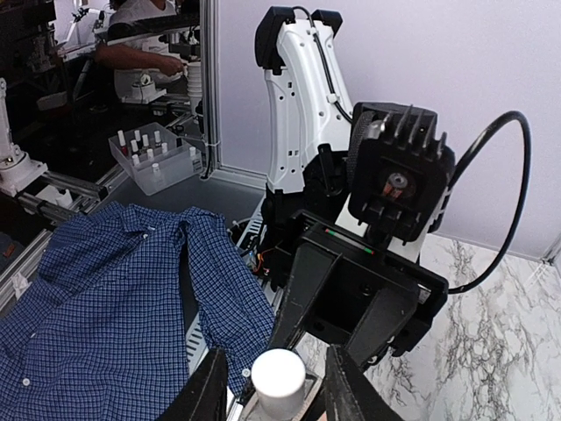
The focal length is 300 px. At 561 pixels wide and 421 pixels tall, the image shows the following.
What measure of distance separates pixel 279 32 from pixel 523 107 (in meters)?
0.555

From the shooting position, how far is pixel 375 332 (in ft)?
0.394

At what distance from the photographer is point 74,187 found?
0.674 m

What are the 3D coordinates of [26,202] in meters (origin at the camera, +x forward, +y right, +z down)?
(0.619, -0.656, -0.014)

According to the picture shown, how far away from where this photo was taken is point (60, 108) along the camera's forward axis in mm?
2044

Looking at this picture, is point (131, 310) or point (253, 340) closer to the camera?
point (253, 340)

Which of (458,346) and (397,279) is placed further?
(458,346)

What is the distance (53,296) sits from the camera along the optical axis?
0.412 m

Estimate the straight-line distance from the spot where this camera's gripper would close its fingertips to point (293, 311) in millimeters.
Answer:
35

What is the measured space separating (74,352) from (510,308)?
0.831 meters

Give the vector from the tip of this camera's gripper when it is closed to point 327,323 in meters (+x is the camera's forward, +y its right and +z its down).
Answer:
(0.074, 0.031, 0.016)

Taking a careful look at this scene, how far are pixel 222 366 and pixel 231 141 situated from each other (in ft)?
2.338

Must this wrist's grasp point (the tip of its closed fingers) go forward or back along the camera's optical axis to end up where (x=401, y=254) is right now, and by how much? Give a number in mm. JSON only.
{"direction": "forward", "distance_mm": 66}

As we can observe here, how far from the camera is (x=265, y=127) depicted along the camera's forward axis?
2.316ft

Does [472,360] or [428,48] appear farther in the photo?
[428,48]

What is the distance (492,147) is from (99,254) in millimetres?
864

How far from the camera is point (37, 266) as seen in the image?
500 mm

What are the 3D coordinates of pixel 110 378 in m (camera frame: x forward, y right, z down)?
(0.349, -0.237, 0.249)

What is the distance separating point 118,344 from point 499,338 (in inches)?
26.75

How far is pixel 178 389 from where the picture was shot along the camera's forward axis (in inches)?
14.08

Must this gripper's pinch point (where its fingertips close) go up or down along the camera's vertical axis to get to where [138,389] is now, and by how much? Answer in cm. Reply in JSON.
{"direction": "down", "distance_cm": 20.6}

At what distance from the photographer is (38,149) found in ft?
7.250

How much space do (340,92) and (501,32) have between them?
44.9 cm

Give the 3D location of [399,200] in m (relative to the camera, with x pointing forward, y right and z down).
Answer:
(0.111, 0.049, -0.003)

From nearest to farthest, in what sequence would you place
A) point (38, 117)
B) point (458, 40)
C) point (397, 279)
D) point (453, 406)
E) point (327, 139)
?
point (397, 279) → point (327, 139) → point (453, 406) → point (458, 40) → point (38, 117)

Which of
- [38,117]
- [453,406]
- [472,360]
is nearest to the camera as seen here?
[453,406]

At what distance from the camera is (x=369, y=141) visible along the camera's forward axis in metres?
0.101
